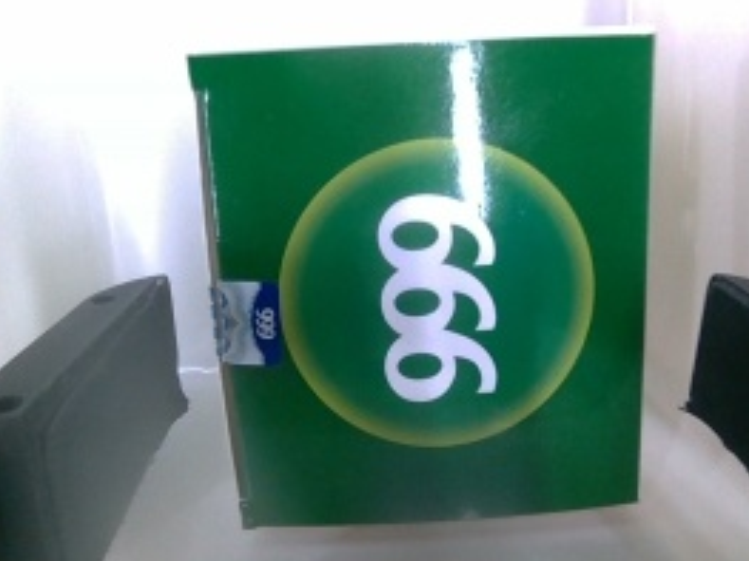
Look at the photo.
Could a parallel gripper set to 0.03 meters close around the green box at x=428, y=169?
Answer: no
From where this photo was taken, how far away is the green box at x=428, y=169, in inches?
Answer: 3.8 inches
